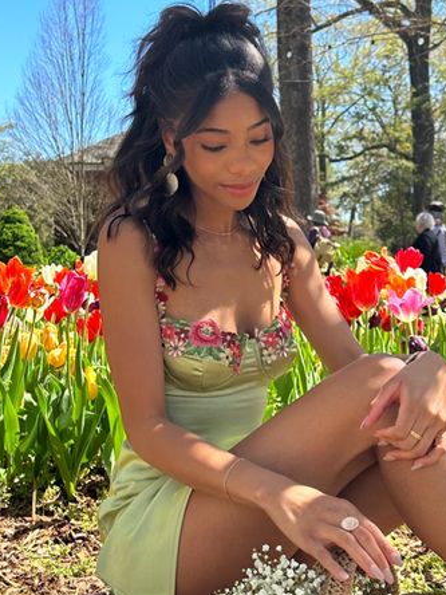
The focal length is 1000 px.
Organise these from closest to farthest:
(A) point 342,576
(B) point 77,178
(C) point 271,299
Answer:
(A) point 342,576 < (C) point 271,299 < (B) point 77,178

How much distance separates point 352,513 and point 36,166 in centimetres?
1912

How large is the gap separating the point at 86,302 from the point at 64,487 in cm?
72

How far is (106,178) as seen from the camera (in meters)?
2.16

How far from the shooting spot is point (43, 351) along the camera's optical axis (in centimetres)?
320

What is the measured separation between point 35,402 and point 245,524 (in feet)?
4.08

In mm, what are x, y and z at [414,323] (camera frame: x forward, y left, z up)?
(3861, -730, -98)

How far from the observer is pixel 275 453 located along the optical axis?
1.79 metres

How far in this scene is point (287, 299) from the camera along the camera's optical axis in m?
2.29

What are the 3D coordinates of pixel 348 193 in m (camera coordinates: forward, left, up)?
(28.53, -3.57, 2.96)

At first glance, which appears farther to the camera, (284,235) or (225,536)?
(284,235)

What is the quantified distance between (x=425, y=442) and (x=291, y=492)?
24cm

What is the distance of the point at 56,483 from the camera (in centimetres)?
296

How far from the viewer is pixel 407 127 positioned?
26.7m

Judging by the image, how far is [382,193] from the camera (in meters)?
27.2

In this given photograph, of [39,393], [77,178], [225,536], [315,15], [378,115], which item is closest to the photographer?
[225,536]

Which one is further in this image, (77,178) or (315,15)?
(77,178)

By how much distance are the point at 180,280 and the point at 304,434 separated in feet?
1.53

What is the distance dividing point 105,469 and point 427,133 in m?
21.5

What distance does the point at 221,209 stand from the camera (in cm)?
218

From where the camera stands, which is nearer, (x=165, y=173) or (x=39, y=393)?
(x=165, y=173)

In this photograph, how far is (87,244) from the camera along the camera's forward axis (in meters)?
18.7

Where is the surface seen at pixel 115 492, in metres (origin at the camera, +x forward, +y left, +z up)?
(2.08, 0.22, -0.40)
